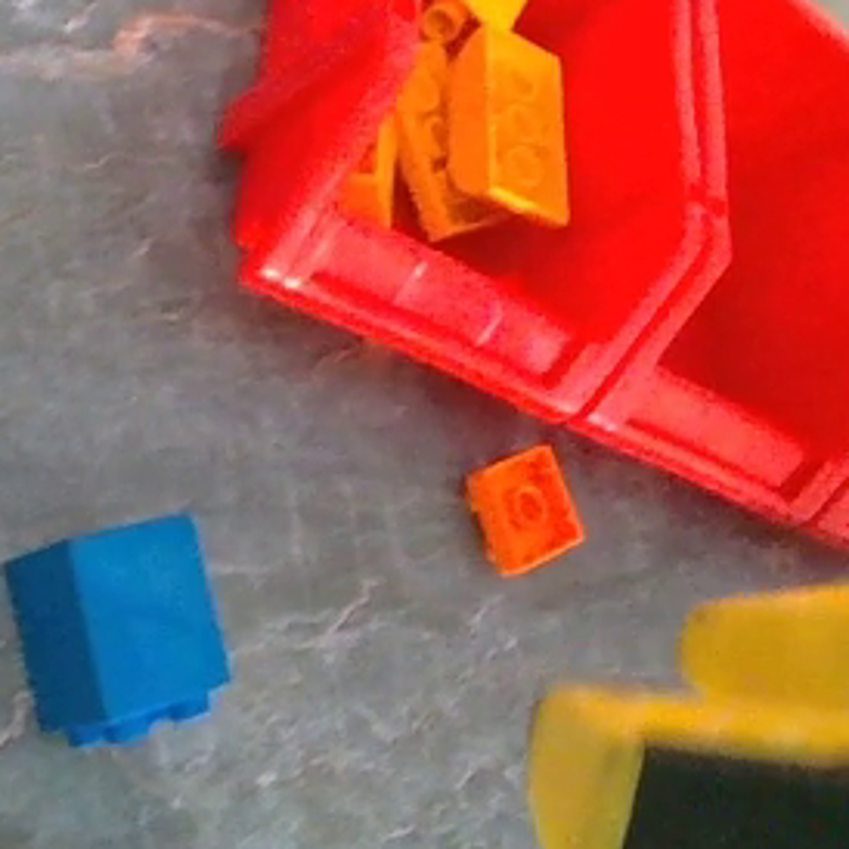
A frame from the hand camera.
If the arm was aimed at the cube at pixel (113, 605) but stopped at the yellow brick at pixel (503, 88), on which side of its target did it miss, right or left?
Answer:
Right.
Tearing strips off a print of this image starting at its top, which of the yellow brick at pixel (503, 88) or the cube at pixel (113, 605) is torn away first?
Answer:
The yellow brick.
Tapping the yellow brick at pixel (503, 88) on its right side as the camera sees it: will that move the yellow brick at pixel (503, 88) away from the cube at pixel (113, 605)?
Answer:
No.
